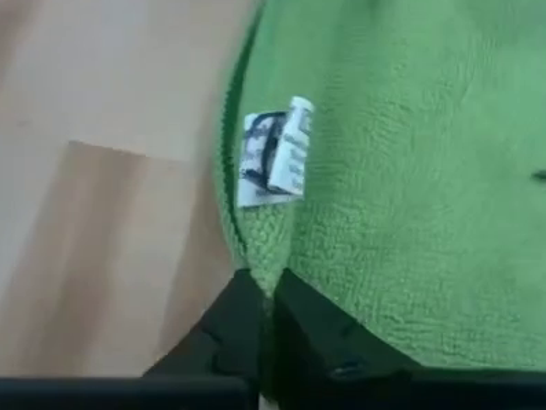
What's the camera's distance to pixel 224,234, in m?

Its depth is about 0.121 m.

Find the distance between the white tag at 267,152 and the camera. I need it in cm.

The camera is 11.8 cm from the white tag at 267,152.

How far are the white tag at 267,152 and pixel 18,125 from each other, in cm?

I'd say 7.8 cm.

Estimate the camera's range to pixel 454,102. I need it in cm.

It's about 14.3 cm away.

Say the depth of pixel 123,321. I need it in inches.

The camera is 4.3 in from pixel 123,321.

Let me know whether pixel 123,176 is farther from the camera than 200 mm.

No.

